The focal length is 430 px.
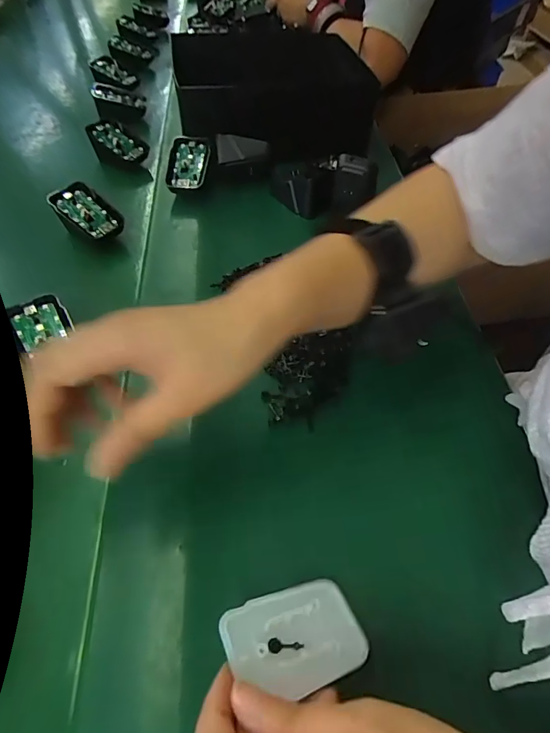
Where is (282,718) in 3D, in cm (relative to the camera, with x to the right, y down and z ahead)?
(0.3, 14.0, 16.9)

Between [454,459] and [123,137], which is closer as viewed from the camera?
[454,459]

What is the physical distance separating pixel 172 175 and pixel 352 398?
31.3cm

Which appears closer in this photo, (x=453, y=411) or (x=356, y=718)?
(x=356, y=718)

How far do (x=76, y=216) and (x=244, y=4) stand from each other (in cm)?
77.5

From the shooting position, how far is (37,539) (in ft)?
0.890

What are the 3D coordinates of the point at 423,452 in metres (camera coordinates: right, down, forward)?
(0.107, 0.062, 0.308)

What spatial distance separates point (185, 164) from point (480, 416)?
0.387m

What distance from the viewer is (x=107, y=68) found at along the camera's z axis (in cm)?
60.9

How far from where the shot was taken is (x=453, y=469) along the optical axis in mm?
301

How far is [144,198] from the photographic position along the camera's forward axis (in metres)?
0.481

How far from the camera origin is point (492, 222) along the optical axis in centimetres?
26.8

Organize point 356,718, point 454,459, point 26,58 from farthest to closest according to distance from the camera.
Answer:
point 26,58 → point 454,459 → point 356,718

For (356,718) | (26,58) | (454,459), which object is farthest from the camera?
(26,58)

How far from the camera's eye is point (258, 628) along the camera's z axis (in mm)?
210

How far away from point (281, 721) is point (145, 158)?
54.5 cm

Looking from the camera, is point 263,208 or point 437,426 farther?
point 263,208

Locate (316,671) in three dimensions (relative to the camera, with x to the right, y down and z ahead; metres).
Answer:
(0.019, 0.142, 0.199)

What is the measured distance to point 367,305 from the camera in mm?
268

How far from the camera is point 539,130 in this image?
0.223m

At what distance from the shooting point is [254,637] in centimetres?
20.6

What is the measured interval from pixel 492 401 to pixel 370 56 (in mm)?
606

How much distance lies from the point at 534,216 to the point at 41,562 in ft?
1.202
